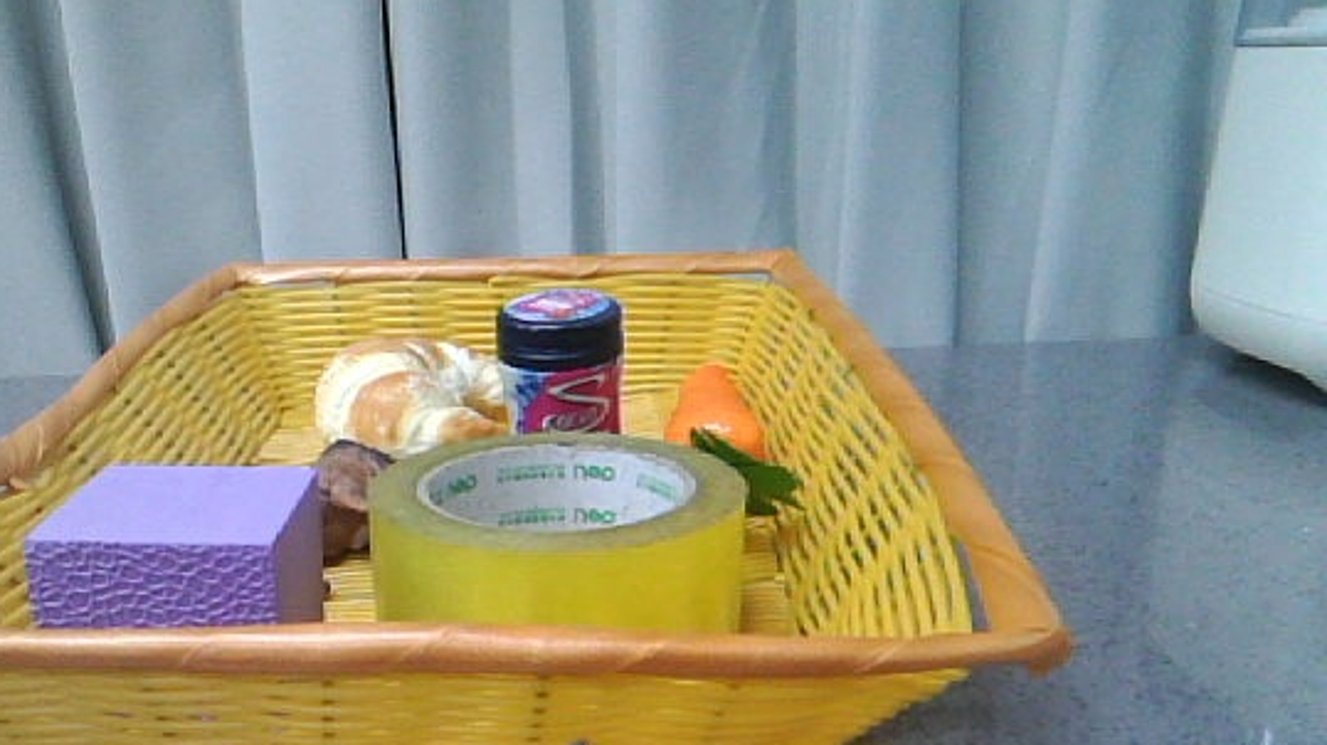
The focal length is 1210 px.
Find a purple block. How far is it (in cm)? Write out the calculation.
Position in the image: (156, 546)
Edge pixels: (25, 545), (319, 545)
Span in pixels = 319 - 25 = 294 px
True span: about 7.4 cm
Distance = focal length * true span / span in pixels = 1210 * 7.4 / 294 = 30.5 cm
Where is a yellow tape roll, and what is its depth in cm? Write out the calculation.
Position in the image: (492, 529)
Edge pixels: (370, 523), (742, 536)
Span in pixels = sqrt((742 - 370)^2 + (536 - 523)^2) = 372 px
True span: about 10.2 cm
Distance = focal length * true span / span in pixels = 1210 * 10.2 / 372 = 33.2 cm
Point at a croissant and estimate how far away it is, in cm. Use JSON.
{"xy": [403, 398], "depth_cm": 48.9}
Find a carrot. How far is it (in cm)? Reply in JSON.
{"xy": [711, 400], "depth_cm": 47.5}
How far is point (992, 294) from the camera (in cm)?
74.4
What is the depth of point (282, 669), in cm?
25.0
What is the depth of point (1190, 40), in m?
0.67
